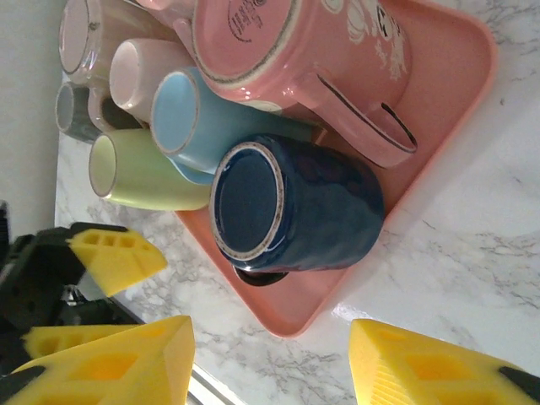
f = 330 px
Q: Does a leftward nudge carry the mug at (132, 175) toward the centre or away from the centre of the image?
A: Away from the centre.
Q: If the goal is to get the pink tray at (454, 48) farther from the photo's vertical midline, should I tap its left or right side?
A: Left.
